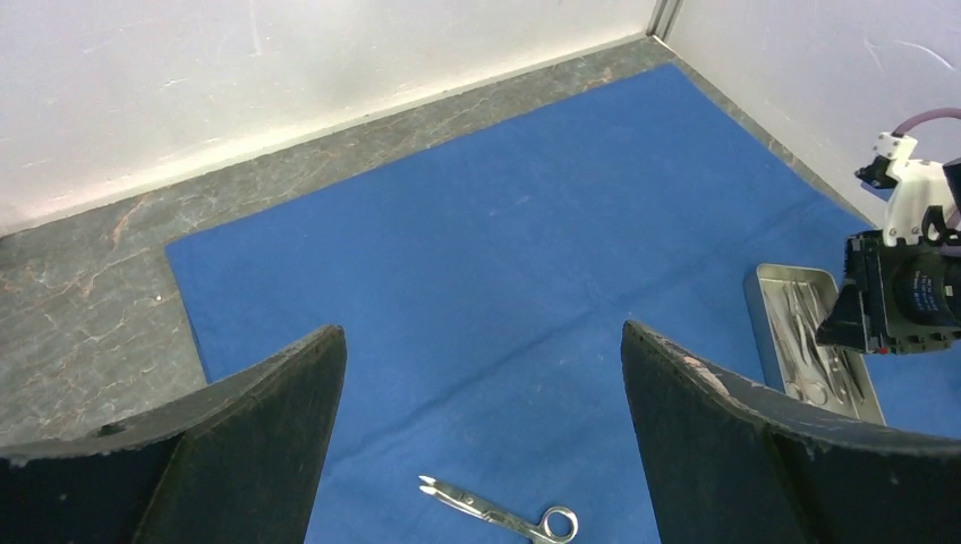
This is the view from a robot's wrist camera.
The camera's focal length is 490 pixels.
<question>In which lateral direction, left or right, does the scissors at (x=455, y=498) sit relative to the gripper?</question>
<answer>left</answer>
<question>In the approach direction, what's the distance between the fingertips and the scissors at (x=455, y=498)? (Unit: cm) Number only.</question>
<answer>3.5</answer>
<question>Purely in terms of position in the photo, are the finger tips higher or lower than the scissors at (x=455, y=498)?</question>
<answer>higher</answer>
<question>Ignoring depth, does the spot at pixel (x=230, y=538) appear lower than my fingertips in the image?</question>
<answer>yes</answer>
